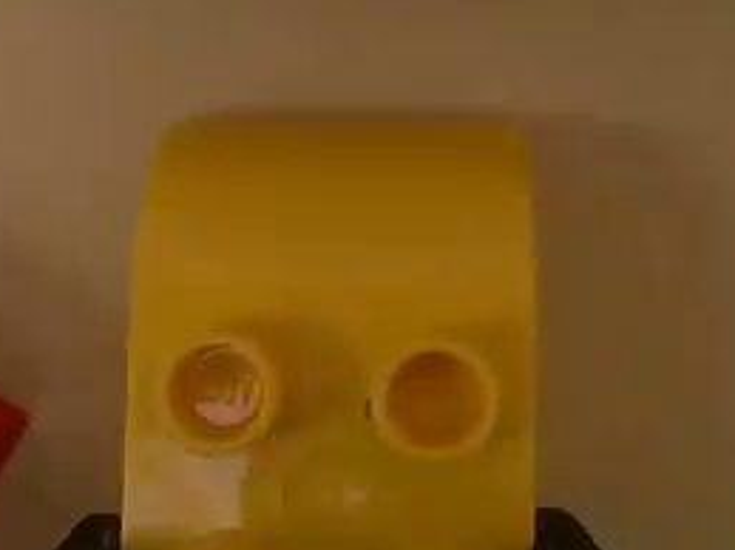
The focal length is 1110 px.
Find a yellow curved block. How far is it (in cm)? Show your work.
Location: (327, 421)
Endpoints: (127, 473), (533, 481)
Size in pixels = √((533 − 127)² + (481 − 473)²) = 406 px
True size ≈ 3.1 cm
Distance = focal length × true size ÷ size in pixels = 1110 × 3.1 ÷ 406 = 8.5 cm
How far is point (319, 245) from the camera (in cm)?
8.8
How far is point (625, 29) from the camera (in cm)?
10.7
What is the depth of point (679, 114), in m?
0.106
